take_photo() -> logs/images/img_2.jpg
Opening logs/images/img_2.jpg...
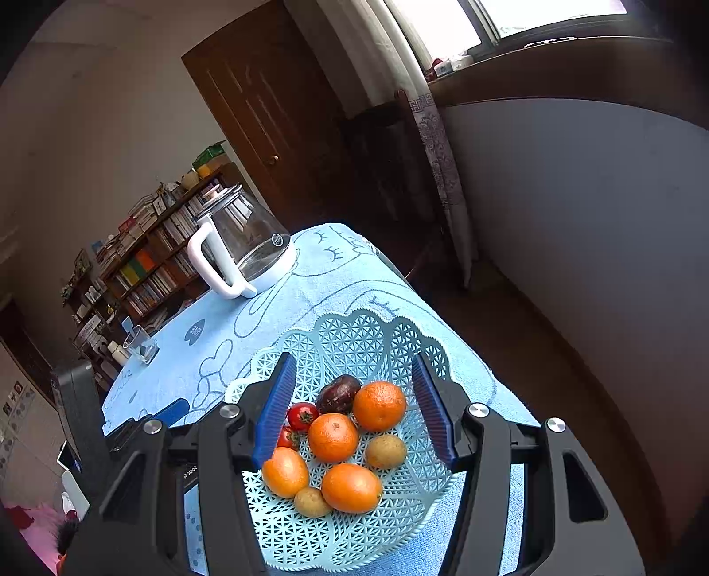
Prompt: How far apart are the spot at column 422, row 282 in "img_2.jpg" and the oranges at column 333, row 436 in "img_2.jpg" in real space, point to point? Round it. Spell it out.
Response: One hundred twenty centimetres

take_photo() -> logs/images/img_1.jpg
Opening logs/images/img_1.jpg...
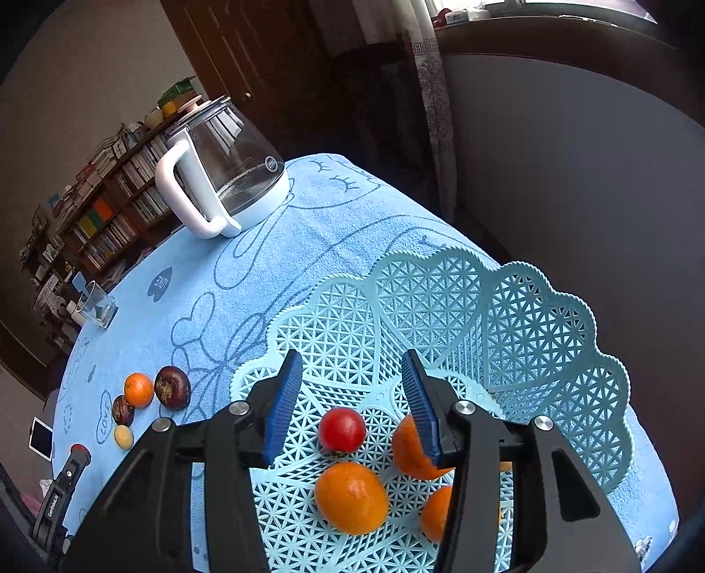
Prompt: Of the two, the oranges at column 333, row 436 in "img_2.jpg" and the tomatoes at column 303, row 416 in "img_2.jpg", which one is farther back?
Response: The tomatoes

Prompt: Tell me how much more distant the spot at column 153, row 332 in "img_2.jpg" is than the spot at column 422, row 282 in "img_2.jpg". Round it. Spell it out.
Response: Sixty-eight centimetres

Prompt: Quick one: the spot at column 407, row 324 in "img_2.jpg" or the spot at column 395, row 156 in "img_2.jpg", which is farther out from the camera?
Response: The spot at column 395, row 156 in "img_2.jpg"

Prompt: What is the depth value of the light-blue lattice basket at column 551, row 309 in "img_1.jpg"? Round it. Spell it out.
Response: Twelve centimetres

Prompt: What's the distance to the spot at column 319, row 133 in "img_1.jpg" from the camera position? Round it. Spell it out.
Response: One hundred fifty-eight centimetres

